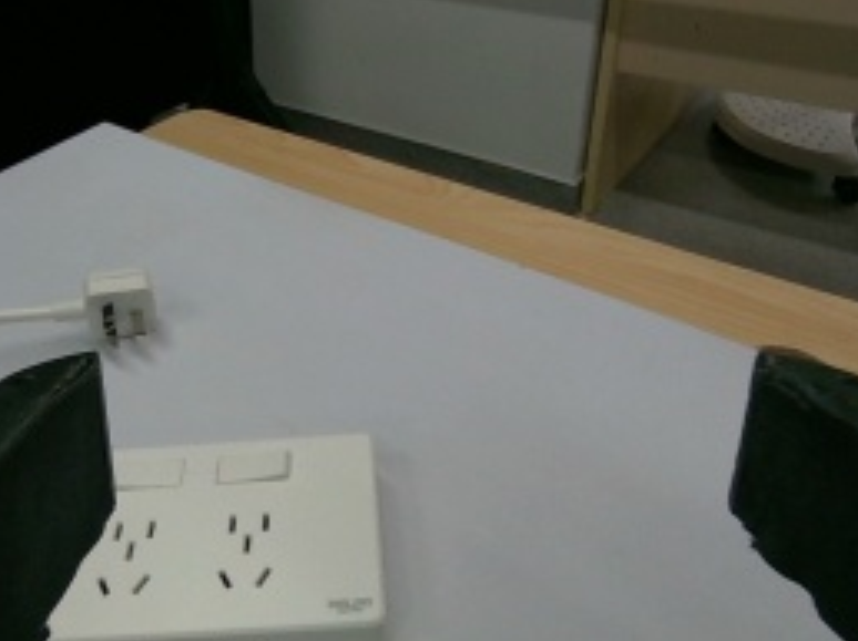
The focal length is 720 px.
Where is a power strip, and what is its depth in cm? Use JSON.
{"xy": [231, 576], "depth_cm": 25.5}
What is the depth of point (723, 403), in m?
0.33
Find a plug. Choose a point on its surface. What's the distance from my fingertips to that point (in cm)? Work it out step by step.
Where the fingertips would meet: at (411, 390), depth ≈ 11.2 cm
Plug: at (118, 287), depth ≈ 37.7 cm
Ahead = object depth − fingertip depth = 37.7 − 11.2 = 26.5 cm
Right of the fingertips ≈ -13.2 cm
Down from the fingertips ≈ -3.4 cm
Total distance = √(ahead² + right² + down²) = √(26.5² + (-13.2)² + (-3.4)²) = 29.8 cm
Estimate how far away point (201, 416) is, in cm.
35.0
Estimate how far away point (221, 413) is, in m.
0.35
